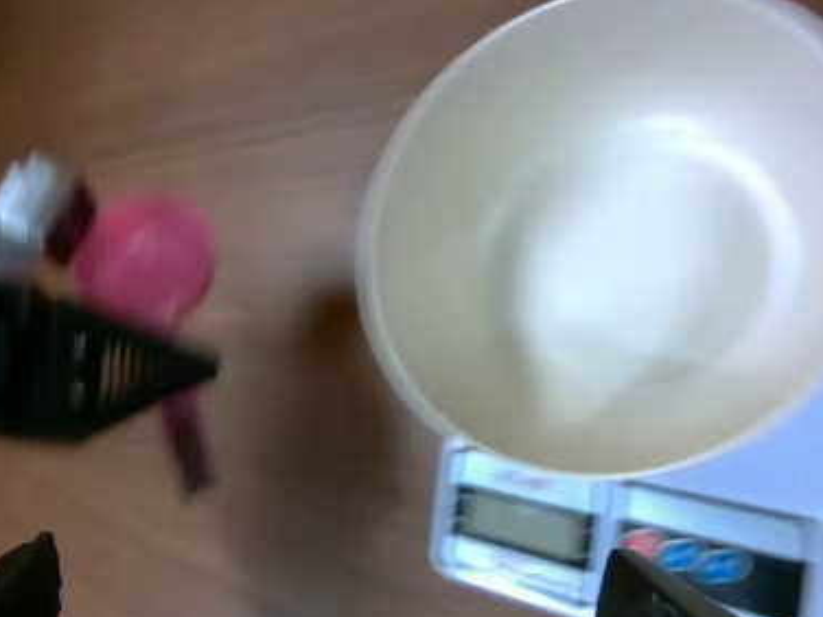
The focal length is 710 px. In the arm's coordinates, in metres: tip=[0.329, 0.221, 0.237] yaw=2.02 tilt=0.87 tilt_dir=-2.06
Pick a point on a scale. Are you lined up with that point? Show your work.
Scale: pixel (738, 519)
Spot straight below the gripper: (665, 527)
Error right in the image ≈ 0.025 m
Error up in the image ≈ 0.004 m
Image right, in the arm's axes = (cos(yaw), sin(yaw)) = (cos(2.02), sin(2.02)) = (-0.434, 0.901)
Image up, in the arm's axes = (-sin(yaw), cos(yaw)) = (-0.901, -0.434)
Move = error right · image right + error up · image up = 0.025 · (-0.434, 0.901) + 0.004 · (-0.901, -0.434) = (-0.014, 0.021) m
Goal = tip + move = (0.329, 0.221) + (-0.014, 0.021) = (0.315, 0.242) m
Distance to move = √((-0.014)² + 0.021²) = 0.025 m
Lined up (within 0.02 m)? 0.025 ≥ 0.02, so no
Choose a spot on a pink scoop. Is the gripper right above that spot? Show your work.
Pink scoop: pixel (145, 257)
Spot straight below the gripper: (665, 527)
Error right in the image ≈ -0.213 m
Error up in the image ≈ 0.126 m
Image right, in the arm's axes = (cos(yaw), sin(yaw)) = (cos(2.02), sin(2.02)) = (-0.434, 0.901)
Image up, in the arm's axes = (-sin(yaw), cos(yaw)) = (-0.901, -0.434)
Move = error right · image right + error up · image up = -0.213 · (-0.434, 0.901) + 0.126 · (-0.901, -0.434) = (-0.021, -0.247) m
Goal = tip + move = (0.329, 0.221) + (-0.021, -0.247) = (0.308, -0.026) m
Distance to move = √((-0.021)² + (-0.247)²) = 0.248 m
Lined up (within 0.02 m)? 0.248 ≥ 0.02, so no
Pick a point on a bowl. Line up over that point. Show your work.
Bowl: pixel (635, 235)
Spot straight below the gripper: (665, 527)
Error right in the image ≈ 0.002 m
Error up in the image ≈ 0.115 m
Image right, in the arm's axes = (cos(yaw), sin(yaw)) = (cos(2.02), sin(2.02)) = (-0.434, 0.901)
Image up, in the arm's axes = (-sin(yaw), cos(yaw)) = (-0.901, -0.434)
Move = error right · image right + error up · image up = 0.002 · (-0.434, 0.901) + 0.115 · (-0.901, -0.434) = (-0.104, -0.048) m
Goal = tip + move = (0.329, 0.221) + (-0.104, -0.048) = (0.225, 0.173) m
Distance to move = √((-0.104)² + (-0.048)²) = 0.115 m
Lined up already (within 0.02 m)? 0.115 ≥ 0.02, so no
